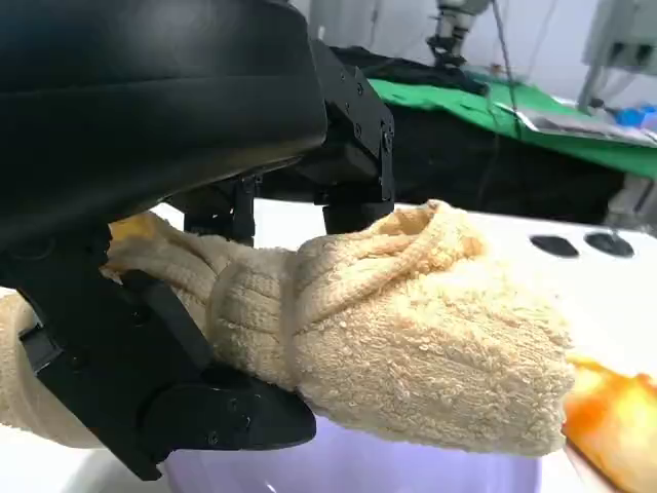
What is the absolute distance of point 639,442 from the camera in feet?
0.664

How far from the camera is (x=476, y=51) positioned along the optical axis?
5.170 feet

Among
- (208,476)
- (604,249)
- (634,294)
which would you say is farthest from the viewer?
(604,249)

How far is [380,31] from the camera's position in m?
1.708

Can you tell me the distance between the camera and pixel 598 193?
790mm

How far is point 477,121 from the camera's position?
73.7cm

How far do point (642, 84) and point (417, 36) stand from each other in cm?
85.7

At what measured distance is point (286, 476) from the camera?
19.4cm

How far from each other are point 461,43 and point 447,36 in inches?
2.11

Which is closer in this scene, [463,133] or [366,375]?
[366,375]

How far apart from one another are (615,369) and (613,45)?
1.301m

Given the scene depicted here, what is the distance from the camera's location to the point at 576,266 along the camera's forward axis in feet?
1.471

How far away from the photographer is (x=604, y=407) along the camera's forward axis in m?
0.220

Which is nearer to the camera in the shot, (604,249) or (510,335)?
(510,335)

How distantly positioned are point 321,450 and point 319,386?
13.9 cm

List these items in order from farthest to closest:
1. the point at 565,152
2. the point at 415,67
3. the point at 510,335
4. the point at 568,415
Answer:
the point at 415,67 → the point at 565,152 → the point at 568,415 → the point at 510,335

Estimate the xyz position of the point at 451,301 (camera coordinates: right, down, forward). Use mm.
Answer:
(26, 12, 89)

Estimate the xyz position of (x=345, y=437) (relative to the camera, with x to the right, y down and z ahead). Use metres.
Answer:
(0.006, 0.102, 0.217)

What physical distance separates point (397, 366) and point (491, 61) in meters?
1.786

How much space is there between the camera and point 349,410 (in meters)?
0.091

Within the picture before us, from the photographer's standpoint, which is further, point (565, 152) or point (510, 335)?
point (565, 152)

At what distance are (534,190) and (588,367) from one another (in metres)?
0.622

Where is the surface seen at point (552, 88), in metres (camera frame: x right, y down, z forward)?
(0.966, -0.707, 1.769)
